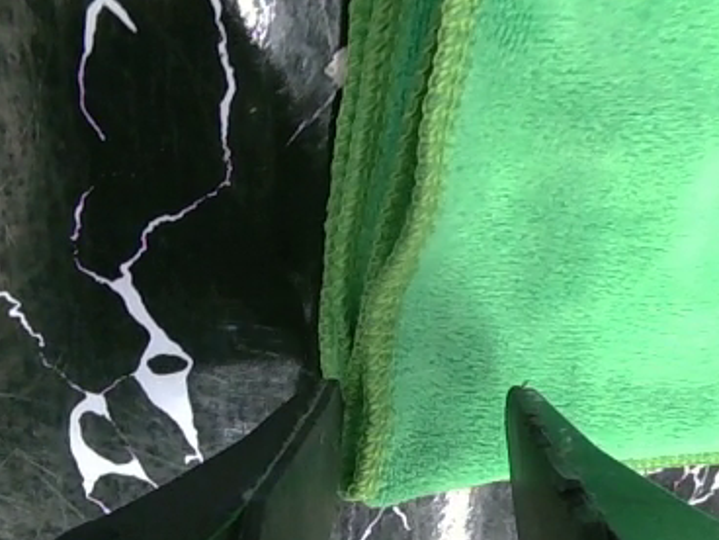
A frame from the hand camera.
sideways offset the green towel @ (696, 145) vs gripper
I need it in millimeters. Roughly 55 mm to the right for the green towel @ (696, 145).
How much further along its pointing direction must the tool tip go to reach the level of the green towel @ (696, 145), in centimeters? Estimated 4.4 cm.
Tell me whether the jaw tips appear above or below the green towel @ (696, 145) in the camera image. In the camera image, the jaw tips are below the green towel @ (696, 145).
